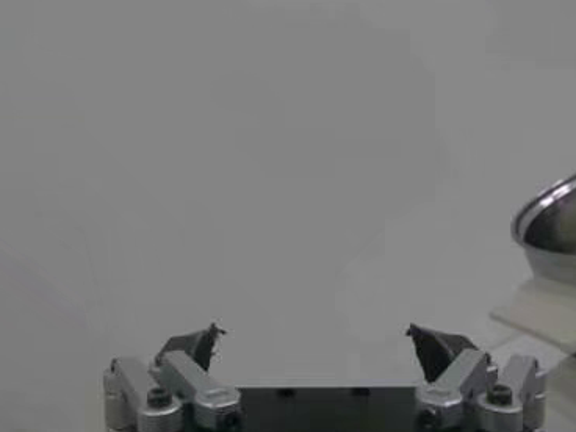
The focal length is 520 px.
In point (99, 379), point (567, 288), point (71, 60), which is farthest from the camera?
point (99, 379)

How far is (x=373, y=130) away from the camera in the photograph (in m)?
0.626

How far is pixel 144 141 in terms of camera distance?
60.0cm

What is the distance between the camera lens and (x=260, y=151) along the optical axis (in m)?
0.616

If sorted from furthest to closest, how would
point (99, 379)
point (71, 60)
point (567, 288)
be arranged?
1. point (99, 379)
2. point (71, 60)
3. point (567, 288)

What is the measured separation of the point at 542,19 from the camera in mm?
623

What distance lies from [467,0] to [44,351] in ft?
2.173

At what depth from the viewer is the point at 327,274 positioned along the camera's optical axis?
647mm

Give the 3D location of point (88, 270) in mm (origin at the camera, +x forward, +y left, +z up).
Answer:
(614, 239, -65)

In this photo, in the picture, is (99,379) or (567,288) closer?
(567,288)

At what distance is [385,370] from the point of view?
2.217 feet

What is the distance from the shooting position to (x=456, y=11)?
614 millimetres

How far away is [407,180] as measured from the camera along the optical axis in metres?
0.639

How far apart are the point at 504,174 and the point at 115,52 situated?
493mm

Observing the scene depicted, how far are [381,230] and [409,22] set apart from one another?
0.252m

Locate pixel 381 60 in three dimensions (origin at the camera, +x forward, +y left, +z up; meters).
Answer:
(0.615, -0.111, 0.185)

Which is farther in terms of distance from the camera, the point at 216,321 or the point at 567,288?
the point at 216,321

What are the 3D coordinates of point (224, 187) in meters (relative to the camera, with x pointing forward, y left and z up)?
(0.617, 0.076, 0.035)

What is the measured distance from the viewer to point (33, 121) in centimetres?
58.4

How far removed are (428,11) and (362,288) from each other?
1.132ft

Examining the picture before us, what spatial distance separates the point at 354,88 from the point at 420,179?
0.454ft

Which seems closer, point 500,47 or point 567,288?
point 567,288

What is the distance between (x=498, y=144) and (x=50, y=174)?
0.542m
